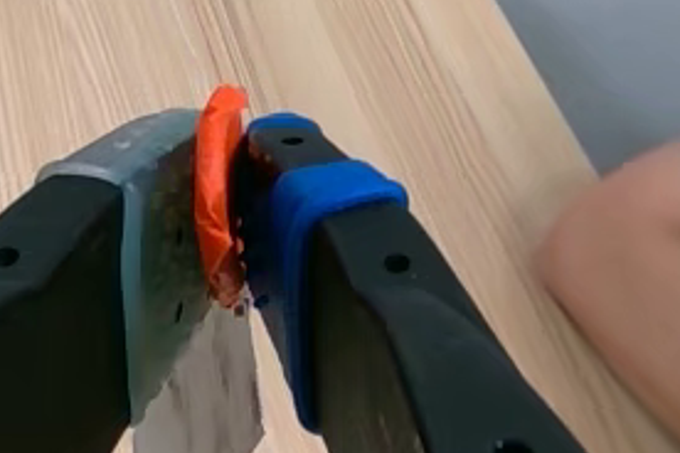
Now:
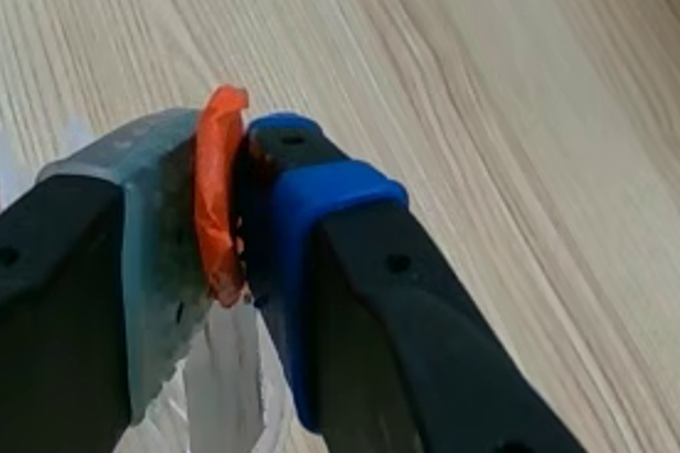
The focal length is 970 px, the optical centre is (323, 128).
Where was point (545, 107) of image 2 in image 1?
hidden
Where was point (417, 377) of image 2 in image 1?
on the gripper
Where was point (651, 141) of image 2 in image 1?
hidden
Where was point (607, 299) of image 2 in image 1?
out of view
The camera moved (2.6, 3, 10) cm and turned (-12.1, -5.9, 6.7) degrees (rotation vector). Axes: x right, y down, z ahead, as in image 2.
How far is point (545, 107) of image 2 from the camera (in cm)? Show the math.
In image 1: hidden, so can't triangulate
Depth ≈ 39.4 cm
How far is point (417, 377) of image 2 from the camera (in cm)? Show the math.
In image 1: it moves with the camera, so can't triangulate
Depth ≈ 7.4 cm
